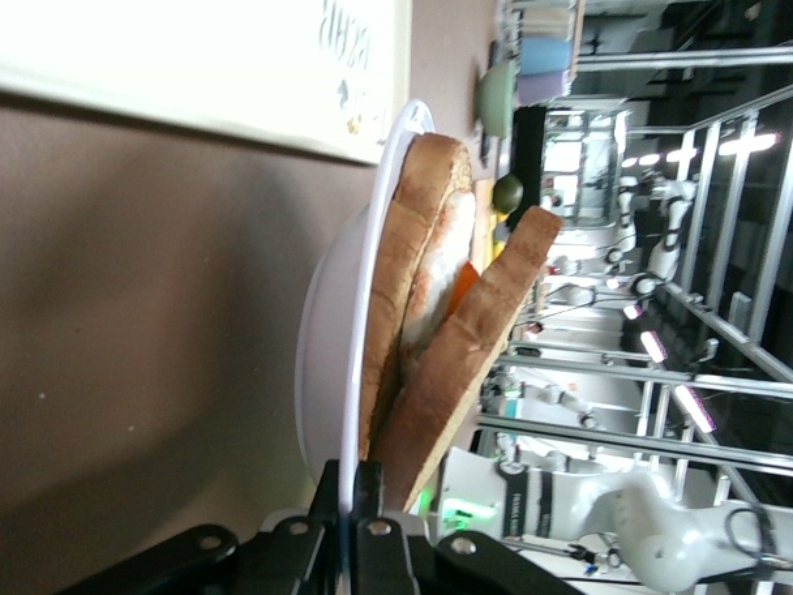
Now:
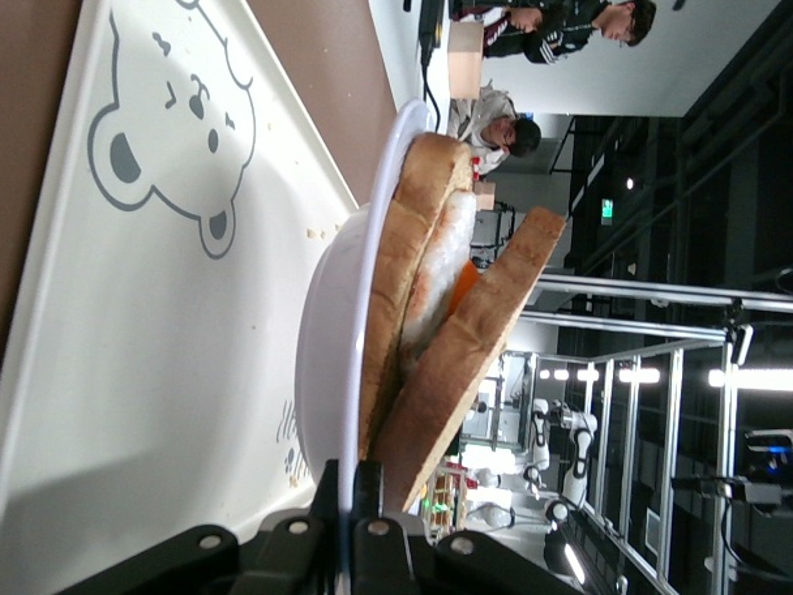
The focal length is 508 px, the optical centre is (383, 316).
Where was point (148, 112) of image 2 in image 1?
out of view
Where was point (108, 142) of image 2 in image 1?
out of view
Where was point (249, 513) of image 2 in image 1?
[296, 120]
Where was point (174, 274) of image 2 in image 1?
out of view
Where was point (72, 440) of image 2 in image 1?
out of view
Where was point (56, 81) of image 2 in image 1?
out of view
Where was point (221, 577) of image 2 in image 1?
on the gripper
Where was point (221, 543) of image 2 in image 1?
on the gripper
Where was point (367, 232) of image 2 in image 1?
moved
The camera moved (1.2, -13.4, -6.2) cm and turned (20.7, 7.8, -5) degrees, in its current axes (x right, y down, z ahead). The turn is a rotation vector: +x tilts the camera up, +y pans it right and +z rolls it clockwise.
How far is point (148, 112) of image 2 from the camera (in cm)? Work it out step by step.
In image 1: out of view, so can't triangulate
Estimated depth ≈ 18.9 cm
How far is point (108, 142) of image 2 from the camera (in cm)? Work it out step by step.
In image 1: out of view, so can't triangulate
Estimated depth ≈ 17.1 cm
